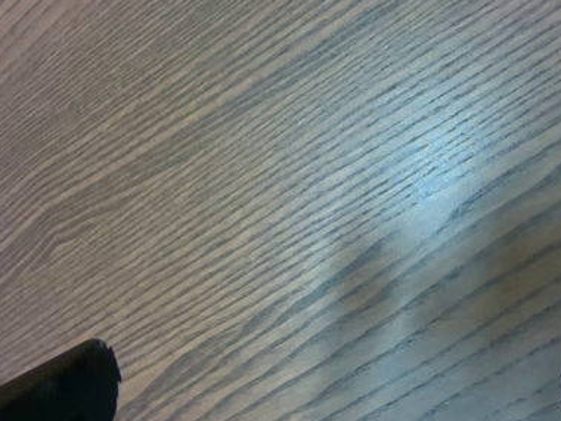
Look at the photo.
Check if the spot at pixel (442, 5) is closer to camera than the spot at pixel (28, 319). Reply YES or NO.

YES

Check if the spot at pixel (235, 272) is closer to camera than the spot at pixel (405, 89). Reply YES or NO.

NO

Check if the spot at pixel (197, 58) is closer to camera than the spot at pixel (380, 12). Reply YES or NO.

NO

